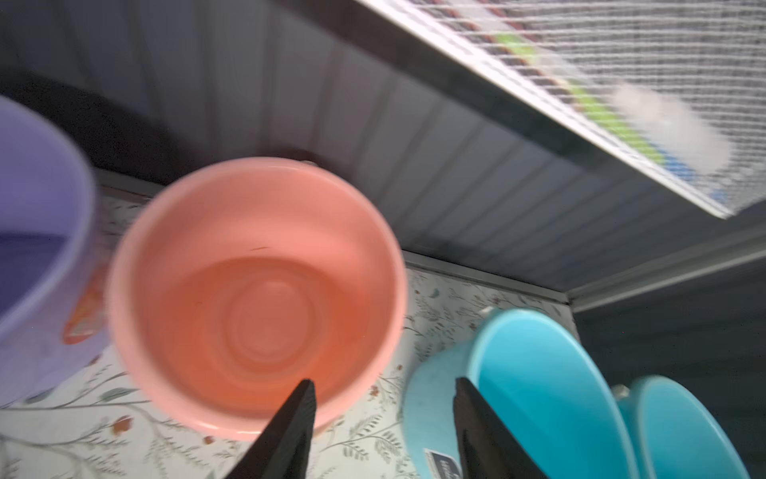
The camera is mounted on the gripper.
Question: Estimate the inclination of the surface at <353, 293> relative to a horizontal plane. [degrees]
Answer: 88

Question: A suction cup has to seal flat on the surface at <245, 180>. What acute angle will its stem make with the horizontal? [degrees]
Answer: 13

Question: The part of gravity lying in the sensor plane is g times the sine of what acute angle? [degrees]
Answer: 38

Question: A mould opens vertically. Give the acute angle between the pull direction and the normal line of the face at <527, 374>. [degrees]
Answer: 80

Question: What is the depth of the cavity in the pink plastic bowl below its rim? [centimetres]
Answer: 18.7

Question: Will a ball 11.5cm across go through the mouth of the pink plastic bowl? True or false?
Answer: True.

